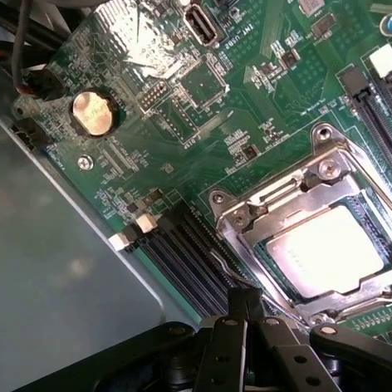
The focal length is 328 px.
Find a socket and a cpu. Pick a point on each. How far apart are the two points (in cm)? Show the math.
Socket: at (327, 234), depth ~ 14.7 cm
Cpu: at (334, 253), depth ~ 15.0 cm
Difference in the image plane ~ 1.0 cm
Depth difference = 15.0 - 14.7 = 0.3 cm
Straight-line distance = sqrt(difference in the image plane**2 + depth difference**2) = sqrt(1.0**2 + 0.3**2) = 1.0 cm
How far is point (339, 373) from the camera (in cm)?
9.3
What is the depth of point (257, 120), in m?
0.141
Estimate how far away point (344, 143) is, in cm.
13.5
